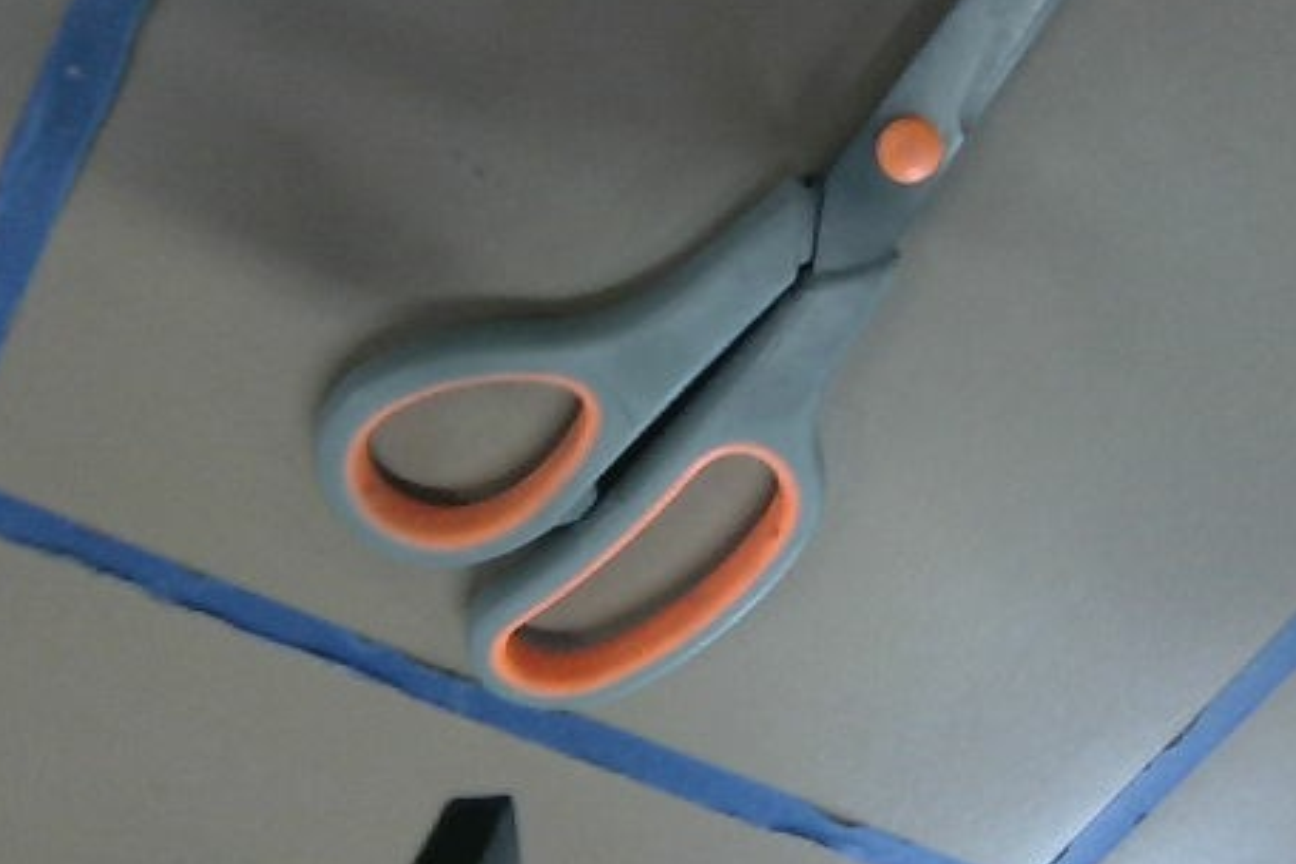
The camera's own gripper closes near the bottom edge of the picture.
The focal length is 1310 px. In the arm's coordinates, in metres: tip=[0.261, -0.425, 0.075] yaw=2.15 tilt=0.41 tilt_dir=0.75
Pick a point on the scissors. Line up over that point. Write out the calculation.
Scissors: at (697, 373)
Spot straight below the gripper: (844, 453)
Gap right in the picture ~ -0.025 m
Gap up in the picture ~ 0.022 m
Picture right, in the arm's axes = (cos(yaw), sin(yaw)) = (cos(2.15), sin(2.15)) = (-0.547, 0.837)
Picture up, in the arm's axes = (-sin(yaw), cos(yaw)) = (-0.837, -0.547)
Move = gap right * picture right + gap up * picture up = -0.025 * (-0.547, 0.837) + 0.022 * (-0.837, -0.547) = (-0.005, -0.033) m
Goal = tip + move = (0.261, -0.425) + (-0.005, -0.033) = (0.256, -0.458) m
Length of the move = sqrt((-0.005)**2 + (-0.033)**2) = 0.033 m
Lined up before moving (within 0.02 m)? 0.033 >= 0.02, so no
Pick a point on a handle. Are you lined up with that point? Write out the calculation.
Handle: at (754, 410)
Spot straight below the gripper: (844, 453)
Gap right in the picture ~ -0.016 m
Gap up in the picture ~ 0.015 m
Picture right, in the arm's axes = (cos(yaw), sin(yaw)) = (cos(2.15), sin(2.15)) = (-0.547, 0.837)
Picture up, in the arm's axes = (-sin(yaw), cos(yaw)) = (-0.837, -0.547)
Move = gap right * picture right + gap up * picture up = -0.016 * (-0.547, 0.837) + 0.015 * (-0.837, -0.547) = (-0.004, -0.022) m
Goal = tip + move = (0.261, -0.425) + (-0.004, -0.022) = (0.257, -0.447) m
Length of the move = sqrt((-0.004)**2 + (-0.022)**2) = 0.022 m
Lined up (within 0.02 m)? 0.022 >= 0.02, so no
